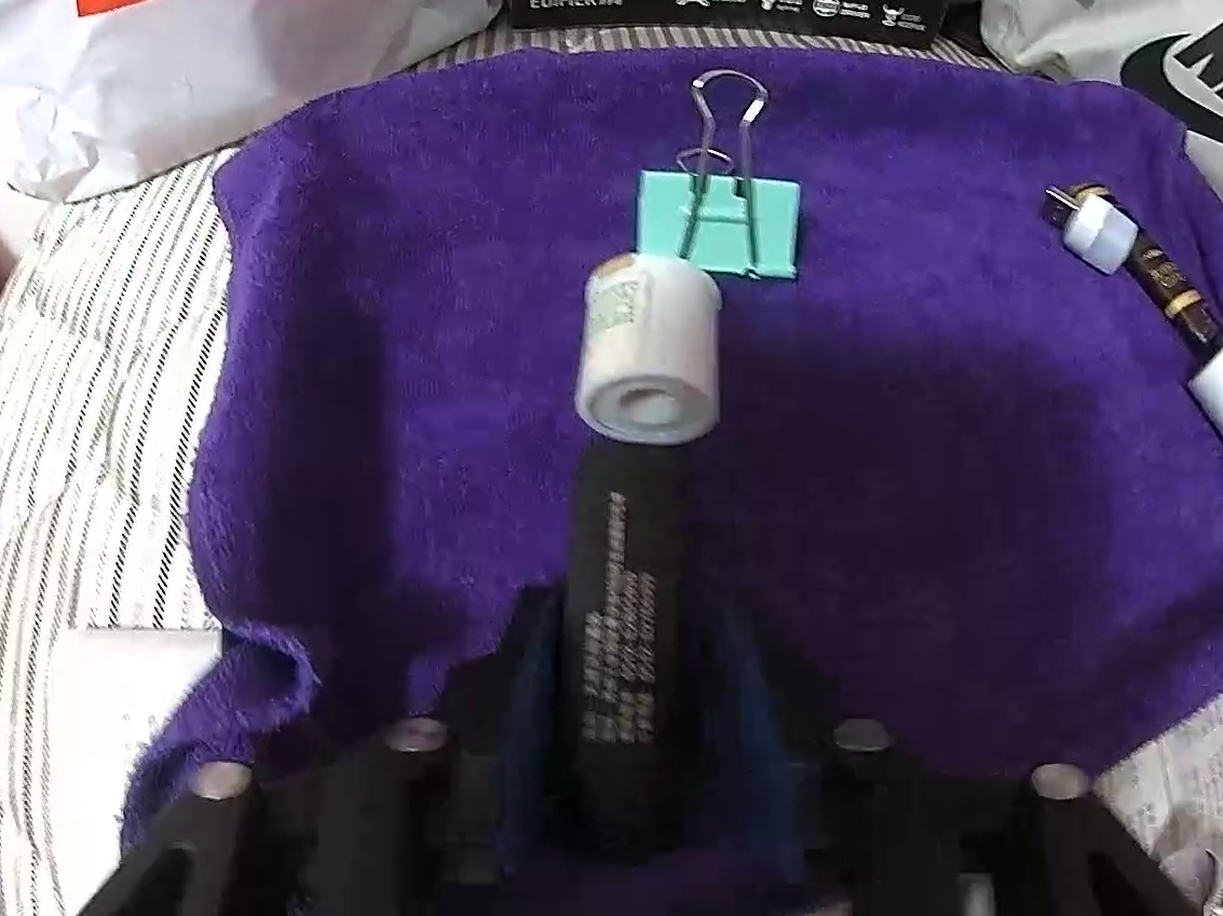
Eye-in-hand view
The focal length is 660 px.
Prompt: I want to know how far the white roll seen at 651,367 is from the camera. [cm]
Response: Roughly 13 cm from the viewpoint.

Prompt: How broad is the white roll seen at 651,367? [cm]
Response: My estimate is 3 cm.

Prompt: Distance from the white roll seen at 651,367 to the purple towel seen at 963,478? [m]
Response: My estimate is 0.08 m.

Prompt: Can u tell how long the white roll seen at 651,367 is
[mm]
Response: Somewhere around 39 mm.

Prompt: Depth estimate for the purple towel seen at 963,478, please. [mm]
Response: 147 mm or so.

